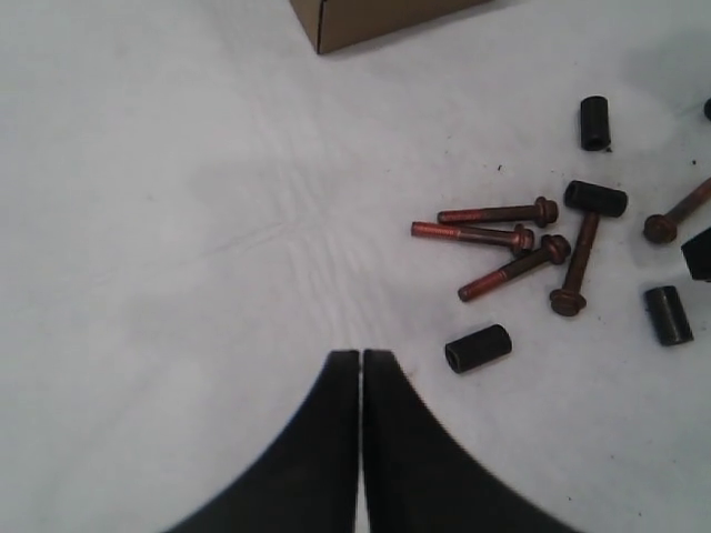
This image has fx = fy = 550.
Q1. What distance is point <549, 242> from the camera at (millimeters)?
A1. Close to 324 mm.

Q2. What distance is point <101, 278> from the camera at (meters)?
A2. Maybe 0.301 m.

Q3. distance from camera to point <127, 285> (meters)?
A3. About 0.300 m from the camera.

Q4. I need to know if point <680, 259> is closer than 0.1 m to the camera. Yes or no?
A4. no

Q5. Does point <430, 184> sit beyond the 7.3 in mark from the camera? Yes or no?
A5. yes

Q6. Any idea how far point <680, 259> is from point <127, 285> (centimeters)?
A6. Around 32.7 cm, point to point.

